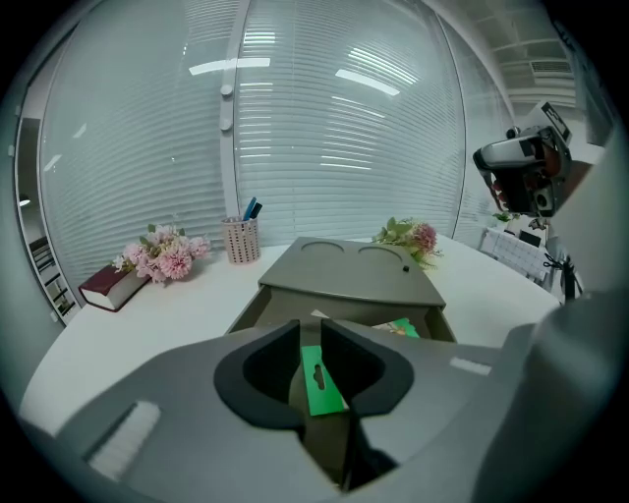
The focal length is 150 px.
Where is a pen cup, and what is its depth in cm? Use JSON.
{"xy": [240, 242], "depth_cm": 29.0}
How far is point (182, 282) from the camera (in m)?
0.231
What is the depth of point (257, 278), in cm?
26.6
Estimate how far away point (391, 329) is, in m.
0.137
